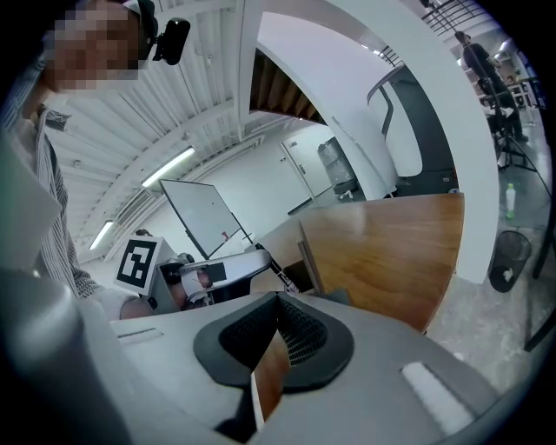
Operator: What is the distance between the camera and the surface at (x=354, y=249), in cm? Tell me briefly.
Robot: Somewhere near 31cm.
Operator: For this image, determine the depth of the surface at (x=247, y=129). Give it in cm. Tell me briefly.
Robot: Around 262cm.
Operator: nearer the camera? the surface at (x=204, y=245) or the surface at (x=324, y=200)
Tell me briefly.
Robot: The surface at (x=204, y=245) is closer.
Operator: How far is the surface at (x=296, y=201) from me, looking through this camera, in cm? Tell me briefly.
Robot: Estimated at 368cm.
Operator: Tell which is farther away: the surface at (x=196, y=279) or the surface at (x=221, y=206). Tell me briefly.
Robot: Looks like the surface at (x=221, y=206).
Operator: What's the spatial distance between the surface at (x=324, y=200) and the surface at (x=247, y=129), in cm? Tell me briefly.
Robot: Around 248cm.
